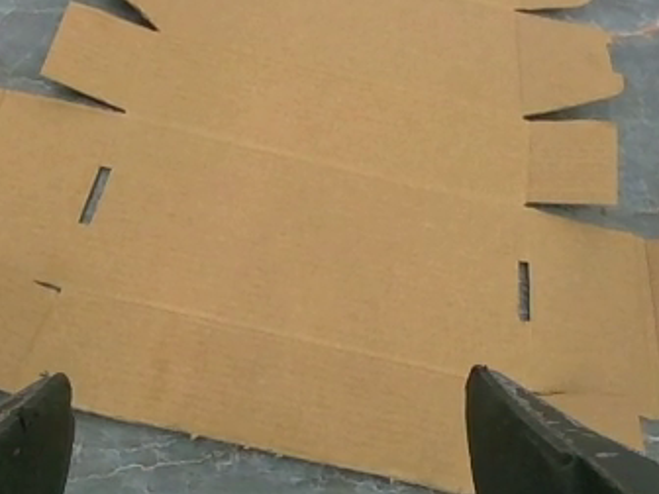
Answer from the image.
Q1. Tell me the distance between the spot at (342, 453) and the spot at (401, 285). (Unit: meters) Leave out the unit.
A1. 0.077

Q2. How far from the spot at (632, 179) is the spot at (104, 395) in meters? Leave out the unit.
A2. 0.260

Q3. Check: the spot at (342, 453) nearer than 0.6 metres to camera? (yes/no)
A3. Yes

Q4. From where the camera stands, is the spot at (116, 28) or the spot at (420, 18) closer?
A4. spot at (116, 28)

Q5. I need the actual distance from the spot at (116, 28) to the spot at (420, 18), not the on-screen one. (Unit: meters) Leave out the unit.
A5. 0.157

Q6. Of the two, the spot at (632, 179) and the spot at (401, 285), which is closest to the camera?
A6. spot at (401, 285)

